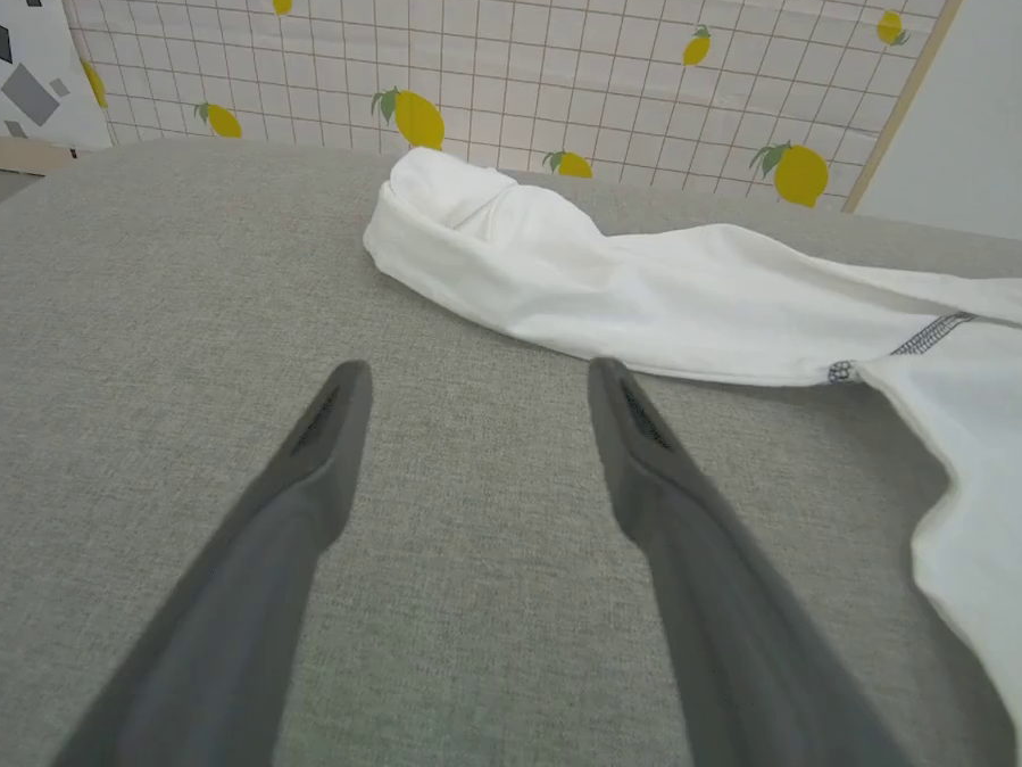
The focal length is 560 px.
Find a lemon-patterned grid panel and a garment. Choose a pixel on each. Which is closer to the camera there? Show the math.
Lemon-patterned grid panel: at (531, 51), depth ≈ 79.1 cm
Garment: at (667, 290), depth ≈ 24.2 cm
Comparison: 24.2 < 79.1
Closer: garment
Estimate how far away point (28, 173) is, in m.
1.074
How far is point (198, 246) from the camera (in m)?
0.282
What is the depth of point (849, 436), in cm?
20.4
